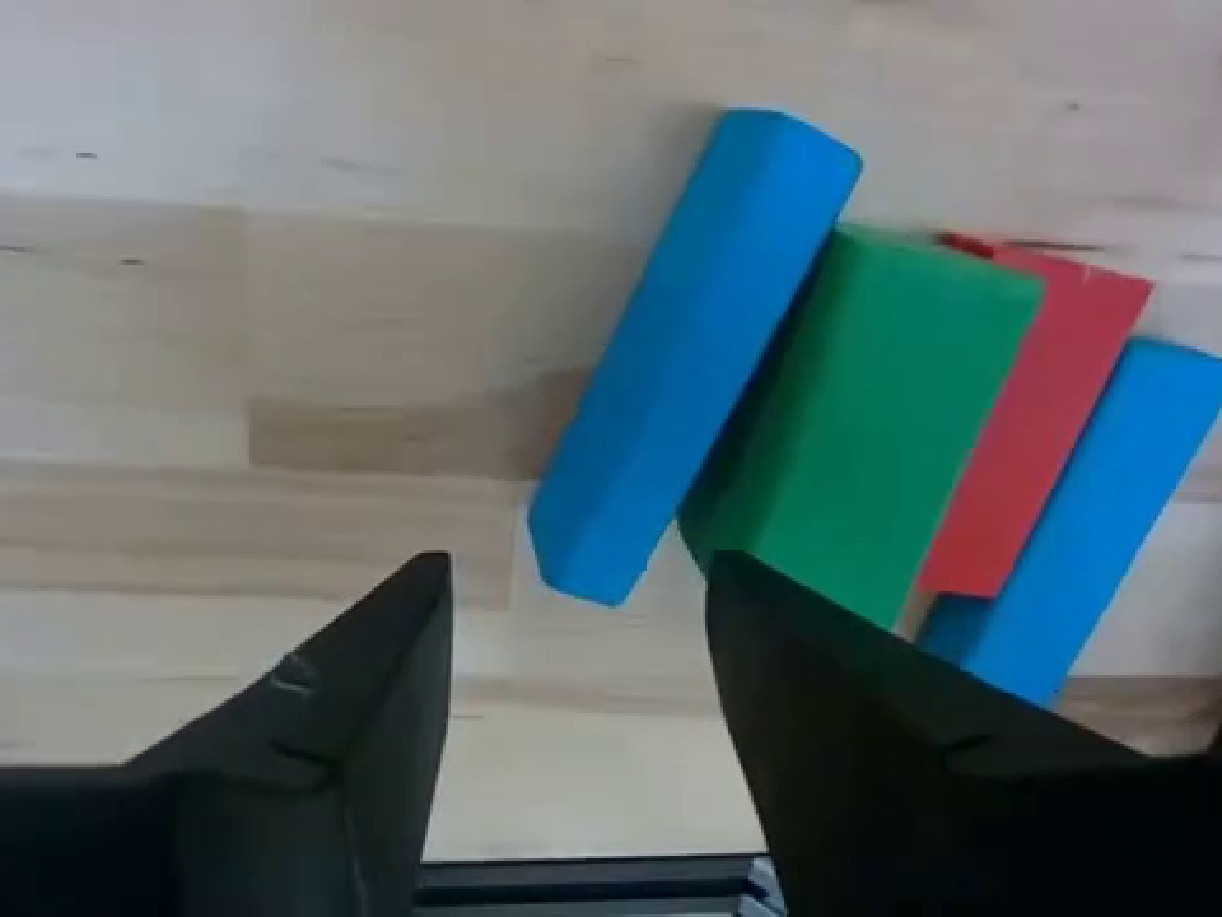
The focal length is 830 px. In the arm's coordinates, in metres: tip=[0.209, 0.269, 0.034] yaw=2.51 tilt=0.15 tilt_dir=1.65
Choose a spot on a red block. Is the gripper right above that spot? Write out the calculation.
Red block: at (1093, 304)
Going straight down, the gripper lands at: (568, 487)
Error right in the picture ≈ 0.082 m
Error up in the picture ≈ 0.028 m
Picture right, in the arm's axes = (cos(yaw), sin(yaw)) = (cos(2.51), sin(2.51)) = (-0.807, 0.590)
Picture up, in the arm's axes = (-sin(yaw), cos(yaw)) = (-0.590, -0.807)
Move = error right × picture right + error up × picture up = 0.082 × (-0.807, 0.590) + 0.028 × (-0.590, -0.807) = (-0.083, 0.026) m
Goal = tip + move = (0.209, 0.269) + (-0.083, 0.026) = (0.126, 0.295) m
Length of the move = √((-0.083)² + 0.026²) = 0.087 m
Lined up (within 0.02 m)? 0.087 ≥ 0.02, so no
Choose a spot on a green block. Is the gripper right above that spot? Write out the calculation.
Green block: at (826, 482)
Going straight down, the gripper lands at: (568, 487)
Error right in the picture ≈ 0.037 m
Error up in the picture ≈ 0.006 m
Picture right, in the arm's axes = (cos(yaw), sin(yaw)) = (cos(2.51), sin(2.51)) = (-0.807, 0.590)
Picture up, in the arm's axes = (-sin(yaw), cos(yaw)) = (-0.590, -0.807)
Move = error right × picture right + error up × picture up = 0.037 × (-0.807, 0.590) + 0.006 × (-0.590, -0.807) = (-0.033, 0.017) m
Goal = tip + move = (0.209, 0.269) + (-0.033, 0.017) = (0.176, 0.286) m
Length of the move = √((-0.033)² + 0.017²) = 0.037 m
Lined up (within 0.02 m)? 0.037 ≥ 0.02, so no
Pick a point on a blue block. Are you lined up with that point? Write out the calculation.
Blue block: at (775, 174)
Going straight down, the gripper lands at: (568, 487)
Error right in the picture ≈ 0.028 m
Error up in the picture ≈ 0.049 m
Picture right, in the arm's axes = (cos(yaw), sin(yaw)) = (cos(2.51), sin(2.51)) = (-0.807, 0.590)
Picture up, in the arm's axes = (-sin(yaw), cos(yaw)) = (-0.590, -0.807)
Move = error right × picture right + error up × picture up = 0.028 × (-0.807, 0.590) + 0.049 × (-0.590, -0.807) = (-0.052, -0.023) m
Goal = tip + move = (0.209, 0.269) + (-0.052, -0.023) = (0.157, 0.246) m
Length of the move = √((-0.052)² + (-0.023)²) = 0.057 m
Lined up (within 0.02 m)? 0.057 ≥ 0.02, so no
